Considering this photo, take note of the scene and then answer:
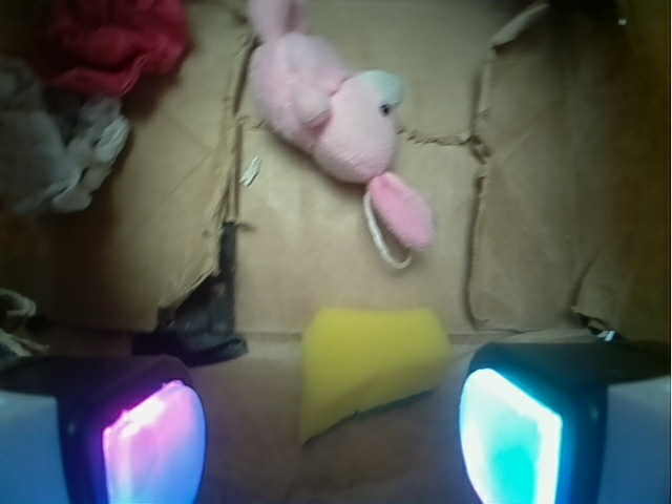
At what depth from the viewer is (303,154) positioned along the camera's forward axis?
5.85 inches

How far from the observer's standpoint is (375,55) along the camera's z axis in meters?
0.149

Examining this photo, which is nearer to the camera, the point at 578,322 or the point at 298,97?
the point at 298,97

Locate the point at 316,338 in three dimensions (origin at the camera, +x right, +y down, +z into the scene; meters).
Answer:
(-0.001, 0.035, 0.148)

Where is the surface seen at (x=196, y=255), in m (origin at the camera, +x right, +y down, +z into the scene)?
(-0.050, -0.001, 0.140)

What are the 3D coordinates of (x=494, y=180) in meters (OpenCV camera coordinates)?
(0.074, -0.033, 0.145)

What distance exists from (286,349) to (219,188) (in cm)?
7.3

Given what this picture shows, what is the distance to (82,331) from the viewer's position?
0.490 feet

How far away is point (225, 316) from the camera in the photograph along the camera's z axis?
0.478 ft

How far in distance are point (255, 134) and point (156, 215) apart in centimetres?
5.5

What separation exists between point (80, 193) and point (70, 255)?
0.035 metres

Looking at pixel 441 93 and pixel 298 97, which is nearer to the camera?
pixel 298 97

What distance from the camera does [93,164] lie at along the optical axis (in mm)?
137

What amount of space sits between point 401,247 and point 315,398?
71mm

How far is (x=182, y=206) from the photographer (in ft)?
0.487

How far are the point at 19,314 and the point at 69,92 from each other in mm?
99

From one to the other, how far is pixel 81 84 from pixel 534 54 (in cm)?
19.0

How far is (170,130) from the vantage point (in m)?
0.149

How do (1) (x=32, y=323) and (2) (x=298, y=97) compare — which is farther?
(1) (x=32, y=323)

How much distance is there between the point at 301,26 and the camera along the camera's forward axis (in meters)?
0.123

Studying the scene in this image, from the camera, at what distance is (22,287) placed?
145 mm
